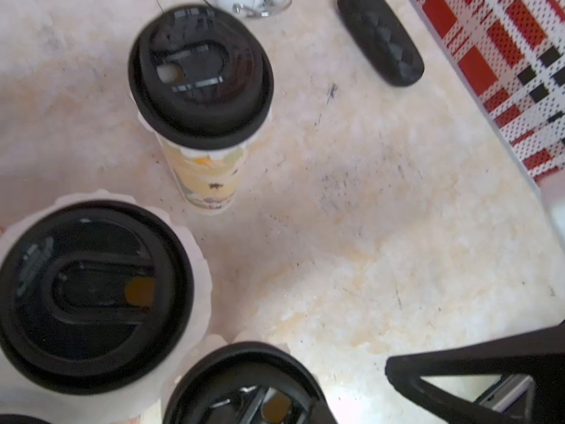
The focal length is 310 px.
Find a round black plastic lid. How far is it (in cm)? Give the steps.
Position in the image: (201, 74)
Edge pixels: (145, 119), (255, 39)
Size in pixels = sqrt((255 - 145)^2 + (119 - 39)^2) = 136 px
Real size: about 8.2 cm
Depth = focal length * real size / size in pixels = 310 * 8.2 / 136 = 18.7 cm
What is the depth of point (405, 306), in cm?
37.4
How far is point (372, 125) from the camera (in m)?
0.422
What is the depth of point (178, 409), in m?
0.149
